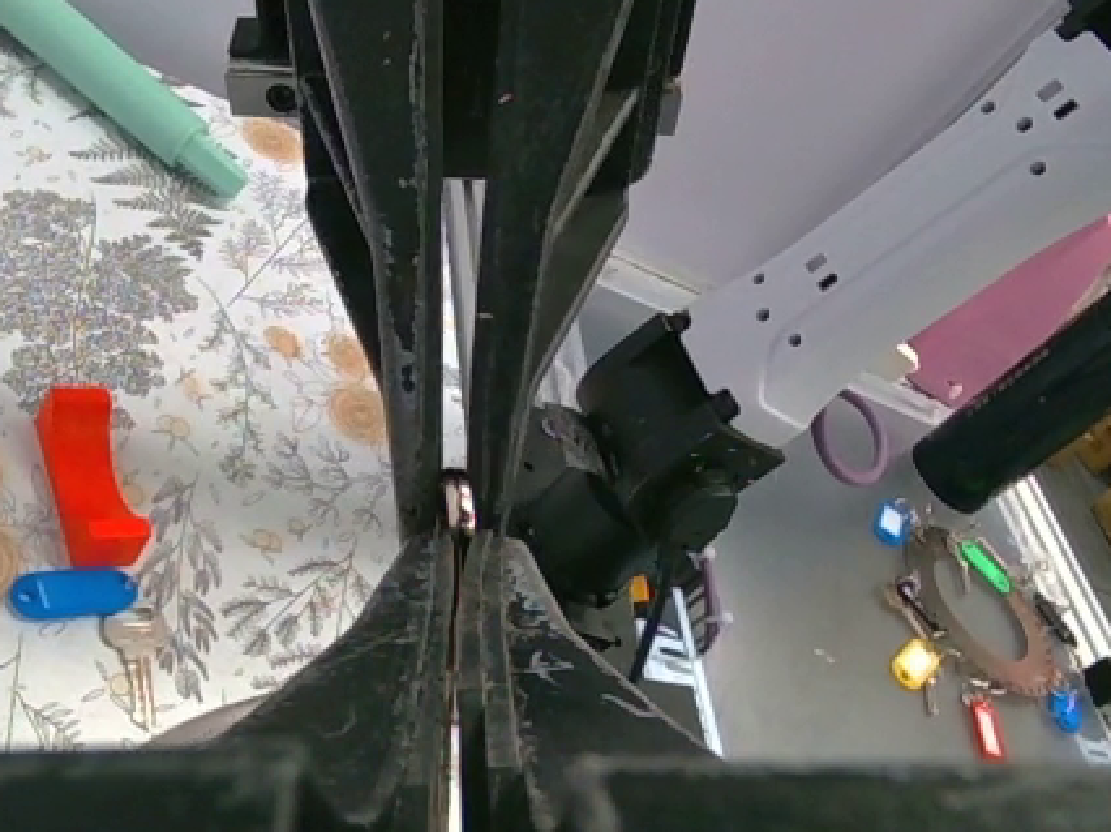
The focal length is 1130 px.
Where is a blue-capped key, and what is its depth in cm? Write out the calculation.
Location: (56, 593)
Endpoints: (11, 594), (136, 594)
Span in the image = 136 - 11 = 125 px
Physical span ≈ 4.6 cm
Depth = focal length * physical span / span in the image = 1130 * 4.6 / 125 = 41.6 cm
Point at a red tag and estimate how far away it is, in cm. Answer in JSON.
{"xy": [976, 708], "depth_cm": 70.8}
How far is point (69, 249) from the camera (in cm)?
55.3
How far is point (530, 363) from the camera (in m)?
0.150
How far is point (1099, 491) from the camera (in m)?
3.286
